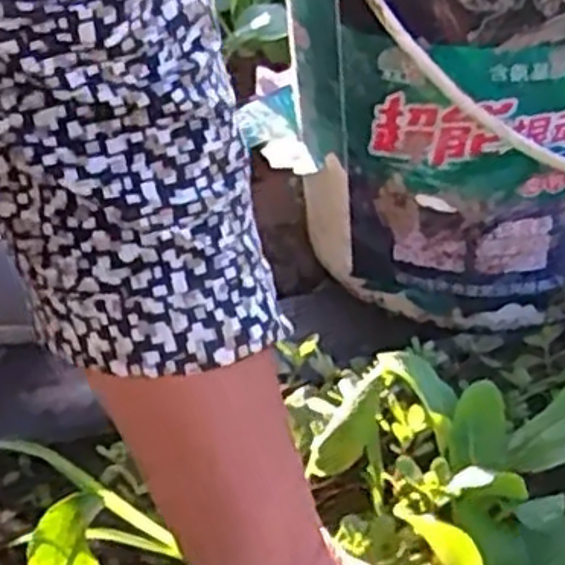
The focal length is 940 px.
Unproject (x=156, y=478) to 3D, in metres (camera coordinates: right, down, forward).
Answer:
(-0.049, 0.076, 0.382)

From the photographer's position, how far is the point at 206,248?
1.154 ft

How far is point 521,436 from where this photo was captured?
52.6cm

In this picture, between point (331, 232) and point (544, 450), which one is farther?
point (331, 232)

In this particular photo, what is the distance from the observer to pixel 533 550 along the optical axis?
18.91 inches

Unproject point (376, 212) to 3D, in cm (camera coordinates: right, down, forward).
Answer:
(6.5, -4.9, 65.0)

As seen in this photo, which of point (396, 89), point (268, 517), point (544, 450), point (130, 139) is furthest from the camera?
point (396, 89)

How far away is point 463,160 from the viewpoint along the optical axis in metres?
0.60

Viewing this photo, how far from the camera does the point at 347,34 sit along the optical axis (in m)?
0.57

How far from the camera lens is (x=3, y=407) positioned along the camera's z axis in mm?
640

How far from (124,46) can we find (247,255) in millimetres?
93

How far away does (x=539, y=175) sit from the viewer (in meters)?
0.60

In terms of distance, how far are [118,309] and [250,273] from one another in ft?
0.17

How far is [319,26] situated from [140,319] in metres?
0.31

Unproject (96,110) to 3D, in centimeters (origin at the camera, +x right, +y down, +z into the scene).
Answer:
(-6.6, -6.1, 33.5)

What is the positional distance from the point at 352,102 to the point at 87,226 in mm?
298

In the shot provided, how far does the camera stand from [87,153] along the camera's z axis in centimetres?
33.8

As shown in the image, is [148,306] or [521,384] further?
[521,384]

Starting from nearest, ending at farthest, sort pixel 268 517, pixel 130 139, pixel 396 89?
pixel 130 139
pixel 268 517
pixel 396 89

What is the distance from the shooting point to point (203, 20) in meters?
0.34

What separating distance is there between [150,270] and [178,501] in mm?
97

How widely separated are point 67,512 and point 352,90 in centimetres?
30.3

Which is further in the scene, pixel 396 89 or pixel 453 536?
pixel 396 89
